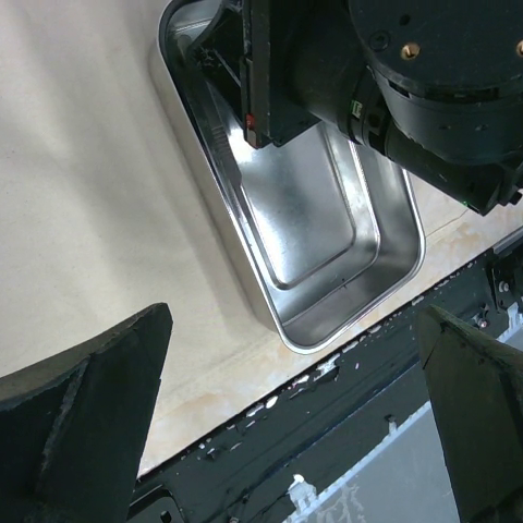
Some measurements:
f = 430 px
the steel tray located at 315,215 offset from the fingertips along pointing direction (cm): 17.3
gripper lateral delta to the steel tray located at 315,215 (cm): right: 1.7
